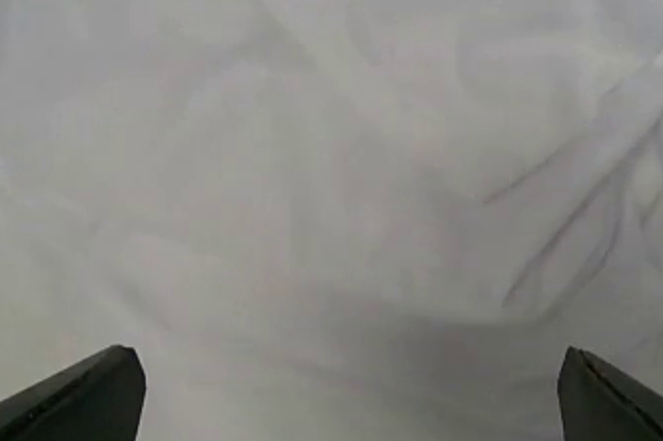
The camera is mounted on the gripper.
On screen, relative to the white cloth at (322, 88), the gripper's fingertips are lower.
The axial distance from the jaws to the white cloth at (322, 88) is 0.14 meters.
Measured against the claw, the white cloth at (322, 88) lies left.
